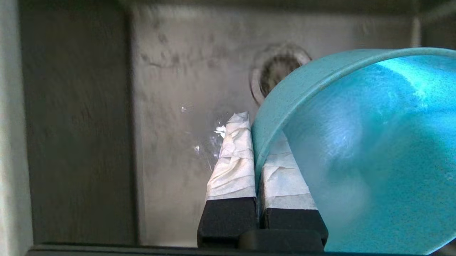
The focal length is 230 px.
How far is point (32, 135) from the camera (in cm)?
15.1
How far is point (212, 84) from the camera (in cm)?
36.6
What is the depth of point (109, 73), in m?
0.28
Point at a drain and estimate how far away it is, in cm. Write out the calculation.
Position in the image: (280, 59)
Opposite edges: (250, 86), (296, 46)
Size in pixels = sqrt((296 - 250)^2 + (86 - 46)^2) = 61 px
Real size ≈ 10.3 cm
Distance = focal length * real size / size in pixels = 230 * 10.3 / 61 = 38.8 cm
